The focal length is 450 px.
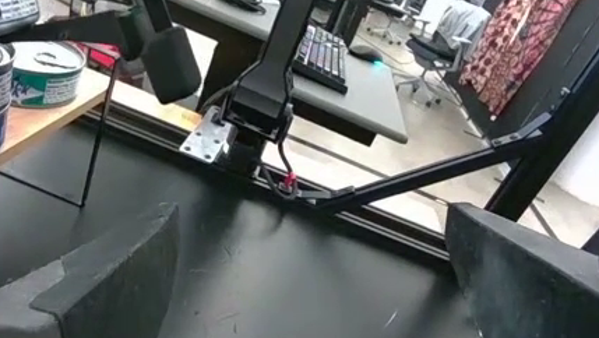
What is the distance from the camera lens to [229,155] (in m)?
0.640

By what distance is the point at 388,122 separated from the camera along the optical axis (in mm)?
966

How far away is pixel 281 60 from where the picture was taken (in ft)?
1.866

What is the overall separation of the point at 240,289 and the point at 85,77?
26.6cm

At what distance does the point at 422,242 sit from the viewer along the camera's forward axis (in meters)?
0.695

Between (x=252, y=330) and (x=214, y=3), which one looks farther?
(x=214, y=3)

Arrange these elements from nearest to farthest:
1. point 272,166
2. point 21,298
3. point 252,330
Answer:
point 21,298
point 252,330
point 272,166

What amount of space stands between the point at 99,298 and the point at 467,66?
5.698m

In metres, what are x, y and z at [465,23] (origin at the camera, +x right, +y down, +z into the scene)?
(1.925, -1.699, 5.256)

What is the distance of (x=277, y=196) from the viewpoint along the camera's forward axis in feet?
2.134

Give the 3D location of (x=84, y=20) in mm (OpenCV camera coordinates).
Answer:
(-119, -82, 239)

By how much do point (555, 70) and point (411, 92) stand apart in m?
1.413

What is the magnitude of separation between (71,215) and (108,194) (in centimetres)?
5.6

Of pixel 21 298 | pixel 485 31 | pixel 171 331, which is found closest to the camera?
pixel 21 298

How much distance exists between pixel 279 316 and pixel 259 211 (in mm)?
170

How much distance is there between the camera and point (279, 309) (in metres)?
0.483

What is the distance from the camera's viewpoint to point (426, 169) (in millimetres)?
624

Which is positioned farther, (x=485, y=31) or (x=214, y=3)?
(x=485, y=31)

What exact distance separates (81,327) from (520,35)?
512.3 cm

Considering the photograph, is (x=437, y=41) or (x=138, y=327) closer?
(x=138, y=327)

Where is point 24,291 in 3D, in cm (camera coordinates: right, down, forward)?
(-3.9, 1.7, 6.2)

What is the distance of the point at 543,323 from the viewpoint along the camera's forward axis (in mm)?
78

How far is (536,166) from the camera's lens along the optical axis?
598mm
